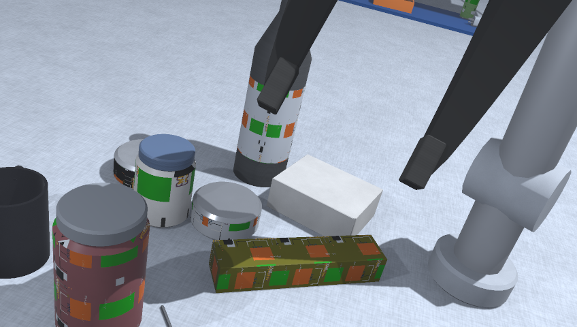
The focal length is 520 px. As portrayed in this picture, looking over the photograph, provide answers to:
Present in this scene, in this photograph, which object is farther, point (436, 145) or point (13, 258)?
point (13, 258)

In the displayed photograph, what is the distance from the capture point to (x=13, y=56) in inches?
36.90

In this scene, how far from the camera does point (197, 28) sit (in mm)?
1296

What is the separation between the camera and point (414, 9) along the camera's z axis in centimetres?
202.9

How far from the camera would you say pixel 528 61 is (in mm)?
1724

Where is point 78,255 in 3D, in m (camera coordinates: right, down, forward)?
(-0.160, 0.070, 0.392)

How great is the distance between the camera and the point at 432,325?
563 millimetres

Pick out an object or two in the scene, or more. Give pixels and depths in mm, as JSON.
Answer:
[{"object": "jar", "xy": [100, 256], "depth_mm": 394}, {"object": "can", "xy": [225, 211], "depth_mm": 605}, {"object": "box", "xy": [294, 262], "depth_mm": 551}]

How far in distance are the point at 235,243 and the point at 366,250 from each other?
0.15 m

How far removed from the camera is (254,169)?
717 millimetres

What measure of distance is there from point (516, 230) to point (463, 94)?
1.357 feet

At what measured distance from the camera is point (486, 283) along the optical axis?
0.59 meters

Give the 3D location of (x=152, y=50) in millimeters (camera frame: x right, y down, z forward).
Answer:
(-291, -243, 1106)

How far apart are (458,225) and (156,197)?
43.4 centimetres

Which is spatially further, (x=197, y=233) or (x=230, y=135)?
(x=230, y=135)

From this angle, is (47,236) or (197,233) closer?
(47,236)

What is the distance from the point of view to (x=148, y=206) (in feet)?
1.93

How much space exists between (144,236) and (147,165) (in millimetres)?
163
